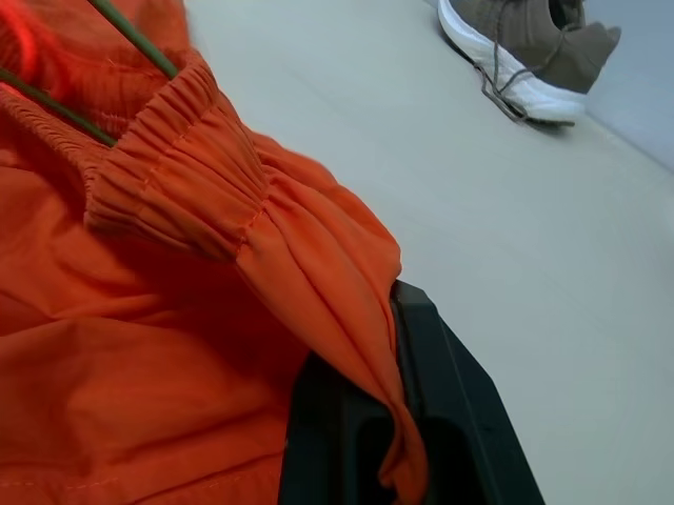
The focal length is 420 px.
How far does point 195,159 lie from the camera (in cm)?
6.8

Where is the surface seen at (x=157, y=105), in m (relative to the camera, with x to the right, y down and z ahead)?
(-0.029, -0.024, 0.068)

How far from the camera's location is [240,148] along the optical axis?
0.236 feet

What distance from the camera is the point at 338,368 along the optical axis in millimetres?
61

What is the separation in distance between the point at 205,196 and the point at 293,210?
1.4cm

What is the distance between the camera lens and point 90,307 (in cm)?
10.0

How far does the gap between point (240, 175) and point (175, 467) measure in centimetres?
6.2

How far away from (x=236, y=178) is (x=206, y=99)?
0.051ft

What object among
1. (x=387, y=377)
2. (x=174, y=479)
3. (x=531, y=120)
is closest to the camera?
(x=387, y=377)

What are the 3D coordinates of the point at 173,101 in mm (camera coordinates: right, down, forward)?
(-26, -25, 69)

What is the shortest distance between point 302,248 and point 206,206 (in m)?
0.017

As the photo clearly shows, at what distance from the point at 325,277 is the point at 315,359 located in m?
0.013

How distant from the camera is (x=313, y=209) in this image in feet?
0.239

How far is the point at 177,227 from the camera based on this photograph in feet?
0.219

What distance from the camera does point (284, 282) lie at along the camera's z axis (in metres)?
0.064

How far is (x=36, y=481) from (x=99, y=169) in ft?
0.221

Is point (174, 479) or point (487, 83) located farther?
point (487, 83)

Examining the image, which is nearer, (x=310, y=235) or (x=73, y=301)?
(x=310, y=235)

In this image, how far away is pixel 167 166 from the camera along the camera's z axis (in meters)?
0.067

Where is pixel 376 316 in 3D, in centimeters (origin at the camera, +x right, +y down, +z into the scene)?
(0.7, 1.0, 6.5)

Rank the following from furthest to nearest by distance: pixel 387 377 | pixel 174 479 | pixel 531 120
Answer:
1. pixel 531 120
2. pixel 174 479
3. pixel 387 377

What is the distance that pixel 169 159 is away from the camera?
67 millimetres

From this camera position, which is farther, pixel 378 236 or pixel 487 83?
pixel 487 83
